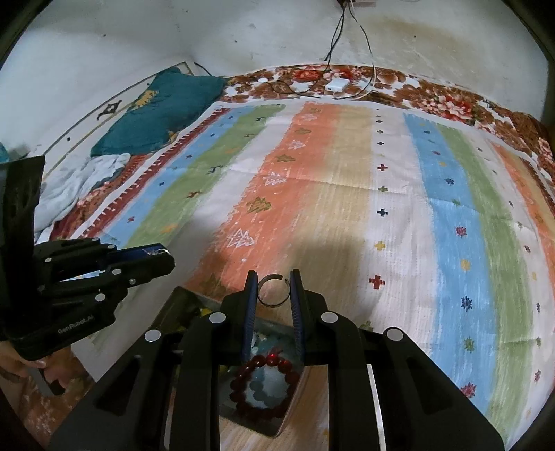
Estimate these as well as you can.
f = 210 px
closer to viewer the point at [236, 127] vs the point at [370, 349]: The point at [370, 349].
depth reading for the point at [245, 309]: 9 cm.
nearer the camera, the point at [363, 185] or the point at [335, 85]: The point at [363, 185].
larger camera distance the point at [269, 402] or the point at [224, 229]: The point at [224, 229].
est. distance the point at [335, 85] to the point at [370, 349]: 89 cm.
